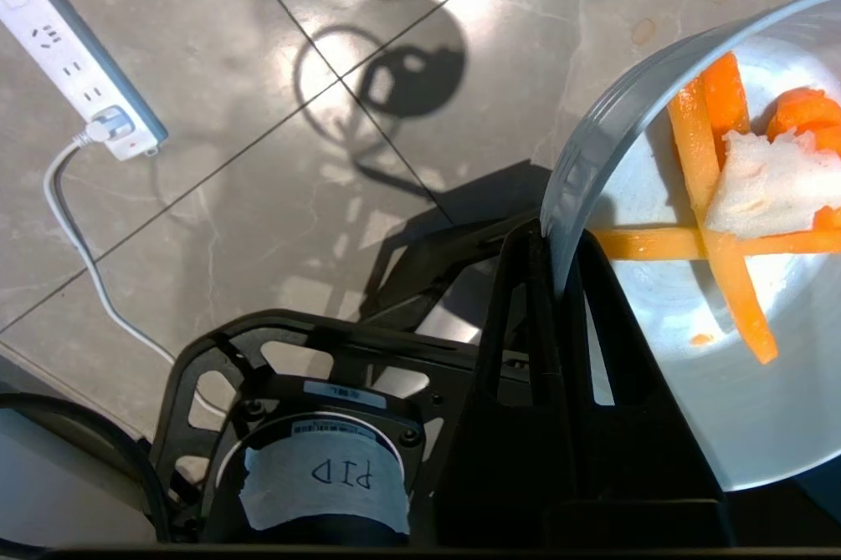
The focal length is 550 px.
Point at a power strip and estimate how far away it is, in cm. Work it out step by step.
Pixel: (66, 58)
Opposite edges: (44, 71), (92, 33)
Size in pixels = sqrt((92 - 44)**2 + (71 - 33)**2) = 61 px
Real size ~ 6.4 cm
Depth = focal length * real size / size in pixels = 550 * 6.4 / 61 = 57.7 cm
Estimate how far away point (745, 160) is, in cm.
12.2
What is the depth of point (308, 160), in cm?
71.1
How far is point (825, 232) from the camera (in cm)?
13.5
